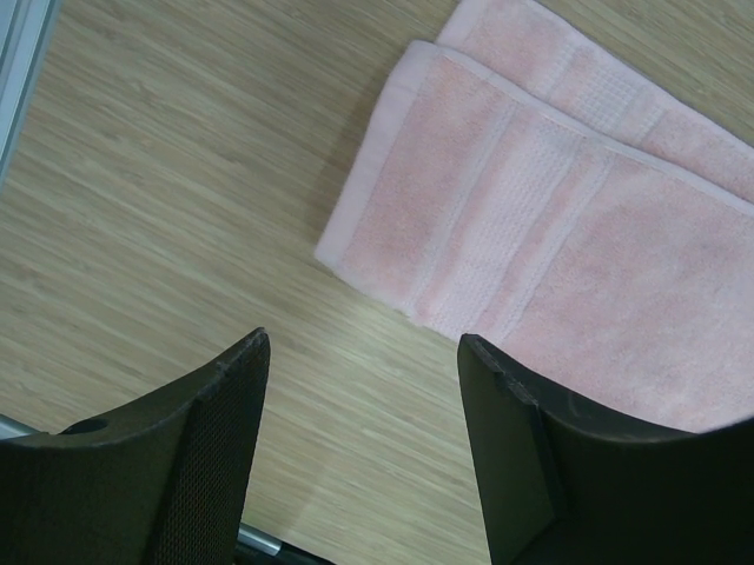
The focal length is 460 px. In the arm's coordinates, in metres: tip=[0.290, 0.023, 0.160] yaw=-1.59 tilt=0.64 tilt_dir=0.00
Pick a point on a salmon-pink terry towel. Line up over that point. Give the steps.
Salmon-pink terry towel: at (498, 220)
Going straight down, the gripper lands at: (373, 258)
Gap right in the image ≈ 0.077 m
Gap up in the image ≈ 0.023 m
Image right, in the arm's axes = (cos(yaw), sin(yaw)) = (cos(-1.59), sin(-1.59)) = (-0.019, -1.000)
Image up, in the arm's axes = (-sin(yaw), cos(yaw)) = (1.000, -0.019)
Move = gap right × image right + gap up × image up = 0.077 × (-0.019, -1.000) + 0.023 × (1.000, -0.019) = (0.022, -0.077) m
Goal = tip + move = (0.290, 0.023) + (0.022, -0.077) = (0.312, -0.054) m
Distance to move = √(0.022² + (-0.077)²) = 0.080 m
Already lined up (within 0.02 m)? 0.080 ≥ 0.02, so no
